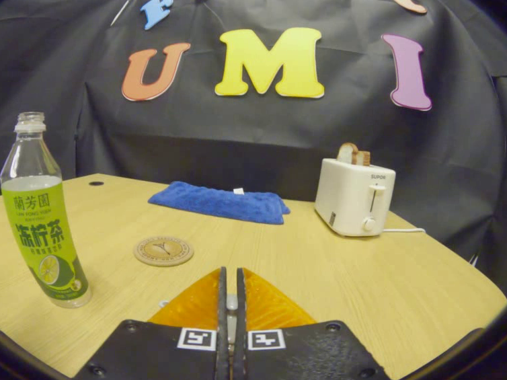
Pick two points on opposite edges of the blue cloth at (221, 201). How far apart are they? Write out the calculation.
True size: about 36.5 cm
Edge pixels: (155, 194), (289, 210)
Size in the image = sqrt((289 - 155)^2 + (210 - 194)^2) = 135 px
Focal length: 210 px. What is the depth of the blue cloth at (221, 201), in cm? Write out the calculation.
Depth = focal length * true size / size in the image = 210 * 36.5 / 135 = 56.8 cm
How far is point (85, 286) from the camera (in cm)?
15.1
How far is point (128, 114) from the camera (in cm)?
75.7
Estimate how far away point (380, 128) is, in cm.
50.7
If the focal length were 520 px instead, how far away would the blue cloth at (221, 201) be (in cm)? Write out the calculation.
Depth = focal length * true size / size in the image = 520 * 36.5 / 135 = 140.6 cm
